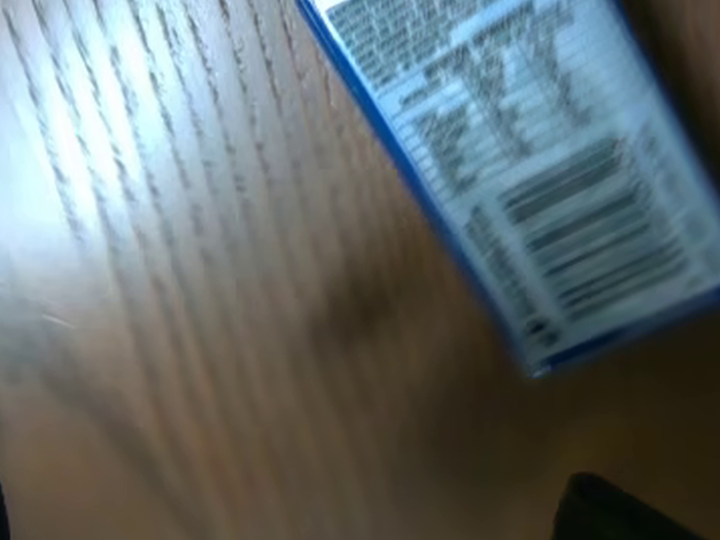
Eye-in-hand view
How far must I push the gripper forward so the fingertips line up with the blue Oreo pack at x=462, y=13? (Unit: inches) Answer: 1.2 inches
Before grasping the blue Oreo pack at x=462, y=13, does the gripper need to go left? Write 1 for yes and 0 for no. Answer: 0
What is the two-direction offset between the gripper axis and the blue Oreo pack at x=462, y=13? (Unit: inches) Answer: right: 1.1 inches and up: 2.5 inches
